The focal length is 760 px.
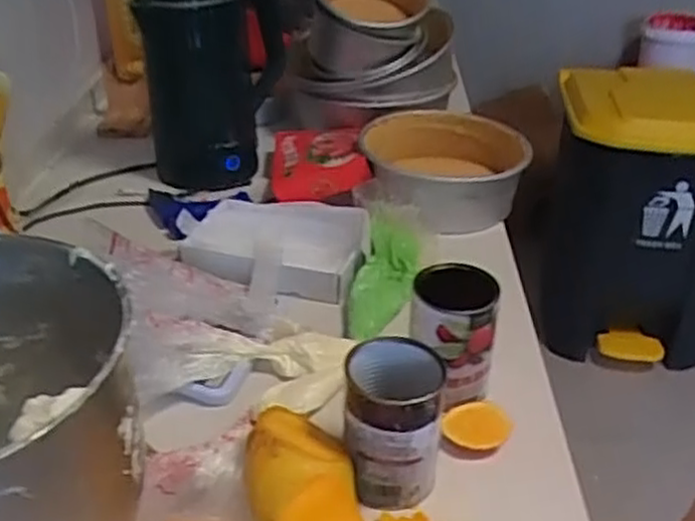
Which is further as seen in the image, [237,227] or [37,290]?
[237,227]

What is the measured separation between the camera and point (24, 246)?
0.496 metres

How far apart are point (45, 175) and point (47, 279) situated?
1.889 feet

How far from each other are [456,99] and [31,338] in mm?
859

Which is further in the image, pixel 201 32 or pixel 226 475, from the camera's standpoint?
pixel 201 32

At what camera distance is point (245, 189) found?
40.75 inches

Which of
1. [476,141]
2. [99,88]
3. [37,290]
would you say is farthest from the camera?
[99,88]

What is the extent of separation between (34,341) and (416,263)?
1.560 feet

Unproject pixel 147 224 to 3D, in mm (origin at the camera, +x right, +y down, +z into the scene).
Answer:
(-250, -45, 945)

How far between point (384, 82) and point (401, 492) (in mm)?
662

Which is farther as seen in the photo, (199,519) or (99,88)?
(99,88)

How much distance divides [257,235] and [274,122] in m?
0.424

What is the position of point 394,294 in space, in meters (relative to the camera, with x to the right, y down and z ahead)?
(0.049, 0.035, 0.799)

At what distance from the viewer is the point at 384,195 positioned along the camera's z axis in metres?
0.935

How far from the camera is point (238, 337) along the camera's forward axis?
705 mm

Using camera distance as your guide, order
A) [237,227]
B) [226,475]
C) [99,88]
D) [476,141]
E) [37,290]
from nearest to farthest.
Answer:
[37,290], [226,475], [237,227], [476,141], [99,88]

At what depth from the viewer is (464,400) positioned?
66.8cm

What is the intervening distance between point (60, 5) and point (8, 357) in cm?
50.0

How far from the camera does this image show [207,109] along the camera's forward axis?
994mm

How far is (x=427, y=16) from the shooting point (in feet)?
3.671

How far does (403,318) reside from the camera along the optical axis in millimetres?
783

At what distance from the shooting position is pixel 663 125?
5.570 feet

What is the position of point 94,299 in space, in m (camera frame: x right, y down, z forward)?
(-0.175, 0.027, 0.521)
